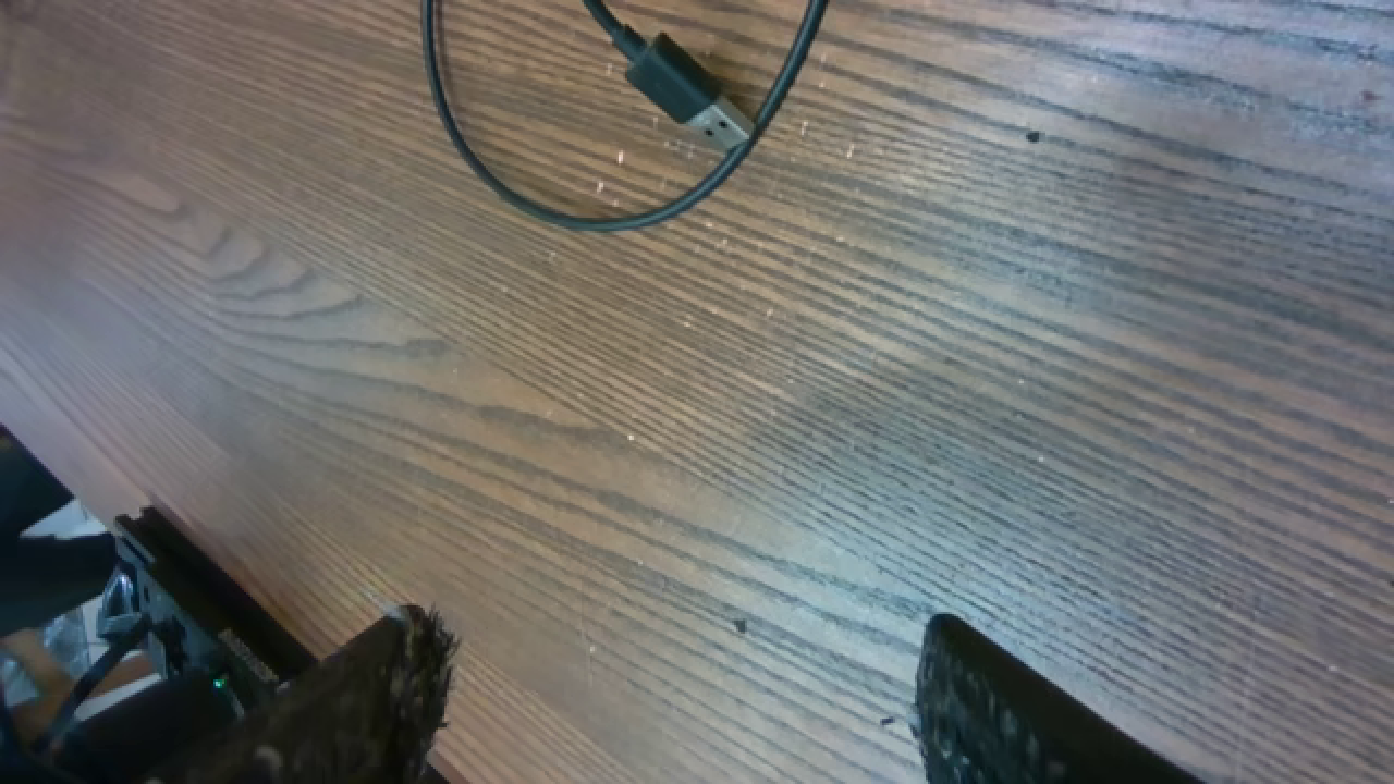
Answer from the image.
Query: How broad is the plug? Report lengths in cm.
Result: Just about 1.3 centimetres.
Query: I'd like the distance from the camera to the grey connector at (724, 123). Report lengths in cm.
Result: Estimated at 16.7 centimetres.
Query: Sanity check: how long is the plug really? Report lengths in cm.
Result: Around 3.2 centimetres, longest side.
